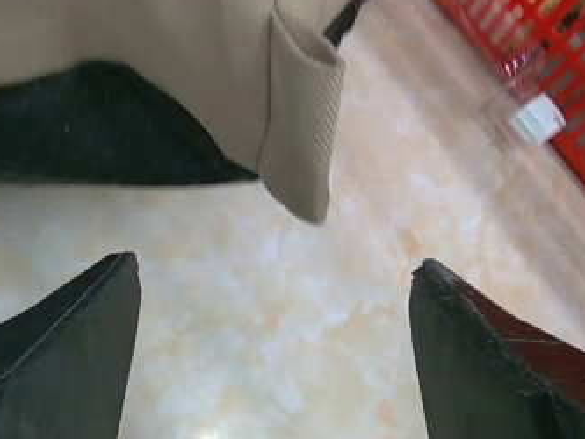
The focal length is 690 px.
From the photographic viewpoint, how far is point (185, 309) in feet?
1.155

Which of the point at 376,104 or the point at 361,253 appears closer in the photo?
the point at 361,253

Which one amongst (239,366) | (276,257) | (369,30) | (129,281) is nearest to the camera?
(129,281)

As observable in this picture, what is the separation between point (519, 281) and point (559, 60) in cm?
17.1

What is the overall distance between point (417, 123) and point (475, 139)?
51 millimetres

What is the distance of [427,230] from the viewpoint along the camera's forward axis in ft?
1.473

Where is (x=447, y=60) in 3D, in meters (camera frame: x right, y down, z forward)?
(0.123, -0.127, 0.546)

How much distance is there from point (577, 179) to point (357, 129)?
19.3cm

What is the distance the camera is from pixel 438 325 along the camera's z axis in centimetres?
12.5

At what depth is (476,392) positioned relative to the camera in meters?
0.102

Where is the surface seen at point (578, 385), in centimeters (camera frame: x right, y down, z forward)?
(3.4, 2.0, 8.3)

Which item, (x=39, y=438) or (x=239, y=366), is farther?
(x=239, y=366)

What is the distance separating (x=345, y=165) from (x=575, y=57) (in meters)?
0.194

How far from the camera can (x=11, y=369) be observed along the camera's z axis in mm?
84

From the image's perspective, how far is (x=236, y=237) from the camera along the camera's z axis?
15.14 inches

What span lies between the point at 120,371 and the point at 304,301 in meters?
0.252

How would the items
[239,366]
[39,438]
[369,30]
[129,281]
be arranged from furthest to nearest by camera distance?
[369,30], [239,366], [129,281], [39,438]

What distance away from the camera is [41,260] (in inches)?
13.07

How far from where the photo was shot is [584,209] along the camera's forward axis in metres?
0.527

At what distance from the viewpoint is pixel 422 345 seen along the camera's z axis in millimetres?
138

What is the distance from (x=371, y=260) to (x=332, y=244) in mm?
27

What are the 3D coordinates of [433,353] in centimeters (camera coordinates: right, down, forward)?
(2.6, 2.5, 12.9)

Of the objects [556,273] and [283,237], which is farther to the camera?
[556,273]
